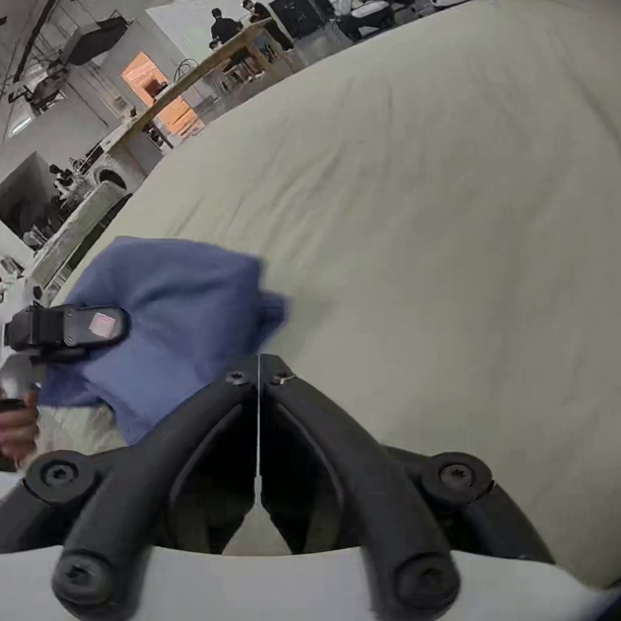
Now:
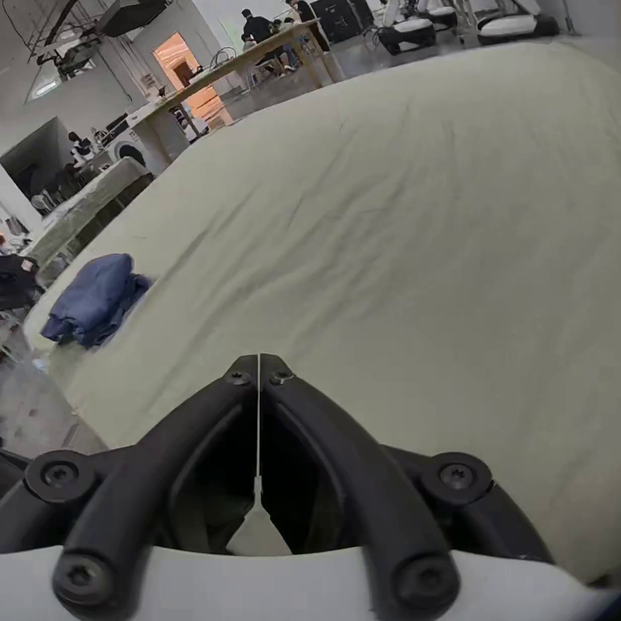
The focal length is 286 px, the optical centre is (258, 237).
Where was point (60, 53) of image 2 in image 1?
[30, 88]
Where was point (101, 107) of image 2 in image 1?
[78, 136]
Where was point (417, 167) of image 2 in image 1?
[356, 137]
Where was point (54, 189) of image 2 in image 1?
[44, 224]
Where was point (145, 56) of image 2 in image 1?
[113, 80]
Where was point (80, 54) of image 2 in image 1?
[50, 86]
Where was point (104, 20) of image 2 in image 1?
[68, 50]
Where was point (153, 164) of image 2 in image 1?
[133, 185]
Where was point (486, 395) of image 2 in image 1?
[432, 370]
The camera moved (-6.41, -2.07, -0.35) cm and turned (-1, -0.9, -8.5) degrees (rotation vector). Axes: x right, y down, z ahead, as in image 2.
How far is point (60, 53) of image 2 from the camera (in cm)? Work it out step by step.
Match in image 1: (30, 88)
Lens distortion: too large to triangulate
Depth by eye ≈ 498.9 cm
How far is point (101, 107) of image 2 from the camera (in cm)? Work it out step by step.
Match in image 1: (78, 136)
Lens distortion: too large to triangulate
Depth by eye ≈ 642.0 cm
